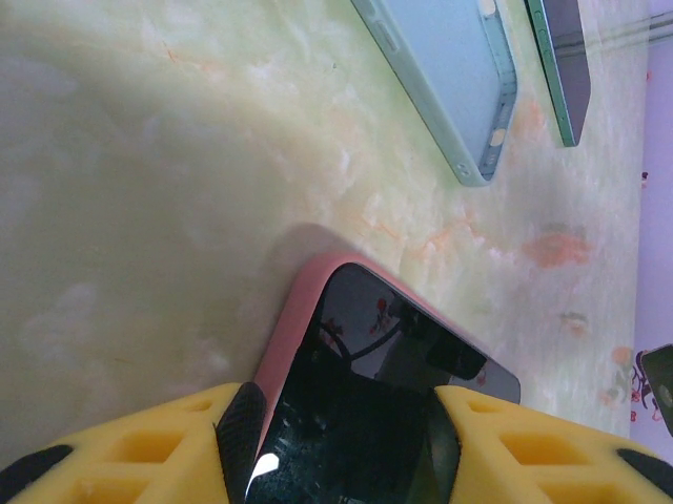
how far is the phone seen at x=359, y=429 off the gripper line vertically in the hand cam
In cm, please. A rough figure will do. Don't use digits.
down: three centimetres
